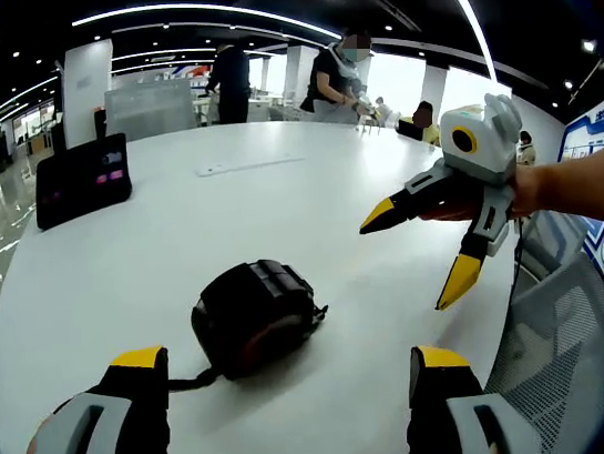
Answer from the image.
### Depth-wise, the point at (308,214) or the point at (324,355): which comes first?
the point at (324,355)

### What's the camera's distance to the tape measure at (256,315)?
12.0 centimeters

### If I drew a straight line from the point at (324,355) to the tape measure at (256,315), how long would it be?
10.1 centimeters

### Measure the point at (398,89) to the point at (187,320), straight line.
598.6 centimeters

